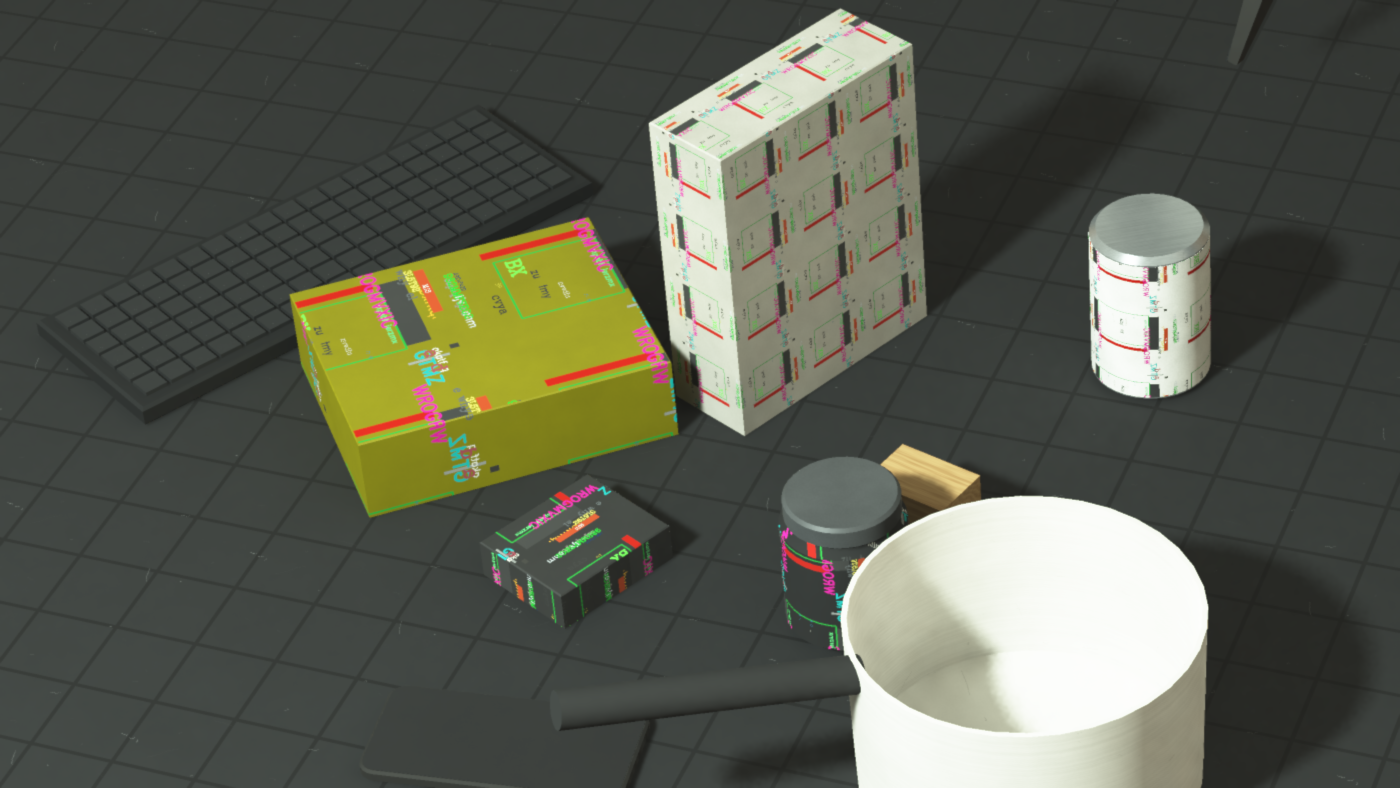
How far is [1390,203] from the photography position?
110.53 inches

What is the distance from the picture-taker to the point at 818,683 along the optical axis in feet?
7.581

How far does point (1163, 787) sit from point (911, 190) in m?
0.506

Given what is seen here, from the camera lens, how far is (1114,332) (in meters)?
2.638

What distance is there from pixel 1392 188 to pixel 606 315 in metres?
0.540

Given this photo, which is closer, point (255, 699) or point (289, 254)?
point (255, 699)

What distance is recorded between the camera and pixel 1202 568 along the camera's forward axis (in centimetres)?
253.4

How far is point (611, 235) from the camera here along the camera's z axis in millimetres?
2845

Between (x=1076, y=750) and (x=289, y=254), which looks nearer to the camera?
(x=1076, y=750)

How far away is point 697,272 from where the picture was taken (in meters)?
2.615

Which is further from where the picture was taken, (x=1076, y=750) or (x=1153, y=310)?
(x=1153, y=310)

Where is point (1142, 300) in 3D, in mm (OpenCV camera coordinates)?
(270, -57, 2613)

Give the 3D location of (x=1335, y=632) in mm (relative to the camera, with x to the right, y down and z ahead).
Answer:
(368, 138, 2481)

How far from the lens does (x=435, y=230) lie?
283.6 centimetres

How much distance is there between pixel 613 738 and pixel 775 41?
2.396 feet

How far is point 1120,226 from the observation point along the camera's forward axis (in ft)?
8.607

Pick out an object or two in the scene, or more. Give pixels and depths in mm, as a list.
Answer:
- can (1150, 296): 2610 mm
- box (576, 551): 2549 mm

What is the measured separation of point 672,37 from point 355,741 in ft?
2.427
